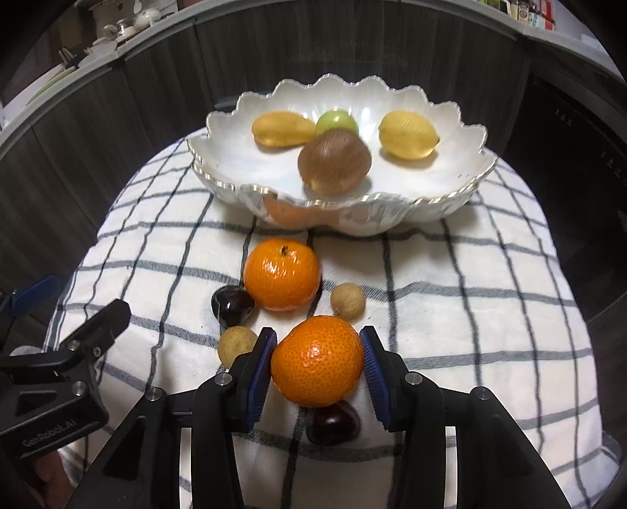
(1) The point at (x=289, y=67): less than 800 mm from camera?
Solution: yes
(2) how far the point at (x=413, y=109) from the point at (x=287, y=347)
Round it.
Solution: approx. 31 cm
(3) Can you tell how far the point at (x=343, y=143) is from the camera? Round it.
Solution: approx. 17 cm
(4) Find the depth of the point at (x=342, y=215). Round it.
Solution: approx. 13 cm
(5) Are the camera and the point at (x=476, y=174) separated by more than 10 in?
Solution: no
